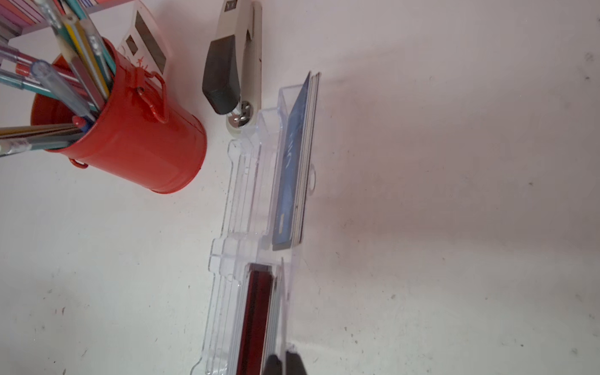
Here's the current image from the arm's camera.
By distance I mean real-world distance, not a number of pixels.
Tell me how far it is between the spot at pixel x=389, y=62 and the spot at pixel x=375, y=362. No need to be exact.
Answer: About 24 cm
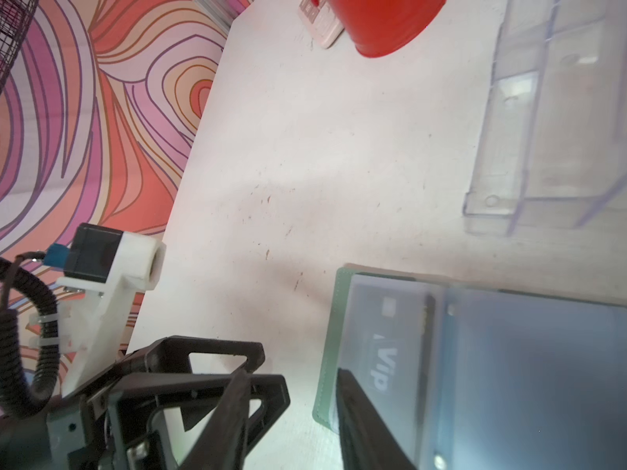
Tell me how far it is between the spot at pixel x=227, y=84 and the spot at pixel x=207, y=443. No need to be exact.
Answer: About 56 cm
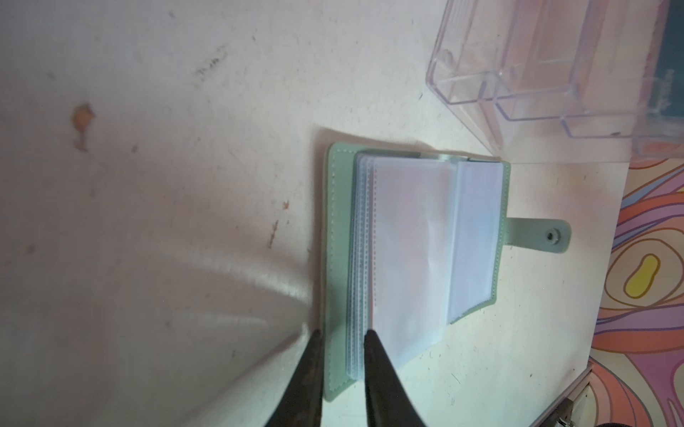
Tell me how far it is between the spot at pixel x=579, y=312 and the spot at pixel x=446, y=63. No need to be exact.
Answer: About 50 cm
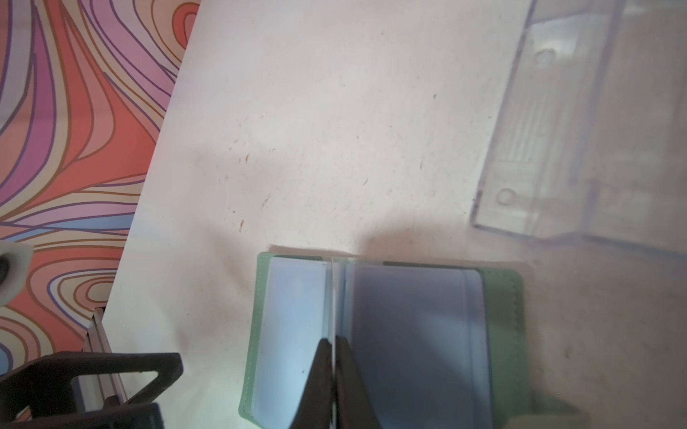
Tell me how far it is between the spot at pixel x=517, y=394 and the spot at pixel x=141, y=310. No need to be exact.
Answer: About 40 cm
